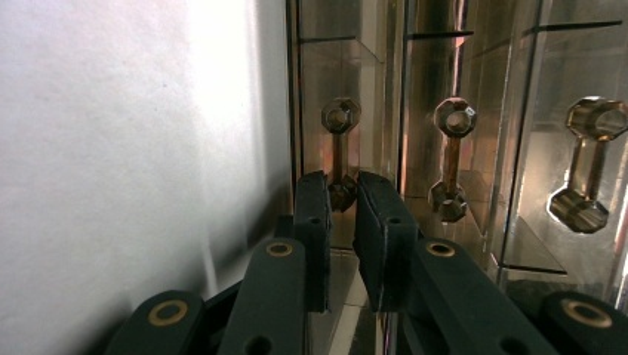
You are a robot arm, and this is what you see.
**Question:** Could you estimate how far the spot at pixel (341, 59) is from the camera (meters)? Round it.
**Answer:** About 0.09 m.

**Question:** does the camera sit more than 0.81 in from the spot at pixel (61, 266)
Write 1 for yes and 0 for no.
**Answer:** 1

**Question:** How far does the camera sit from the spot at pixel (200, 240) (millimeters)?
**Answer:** Looks like 67 mm.

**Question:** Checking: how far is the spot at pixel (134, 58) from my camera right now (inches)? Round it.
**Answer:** Its depth is about 2 in.

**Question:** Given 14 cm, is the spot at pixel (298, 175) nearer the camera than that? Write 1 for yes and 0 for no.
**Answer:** 1

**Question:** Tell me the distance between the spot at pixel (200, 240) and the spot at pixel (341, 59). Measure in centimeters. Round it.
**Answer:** approx 6 cm

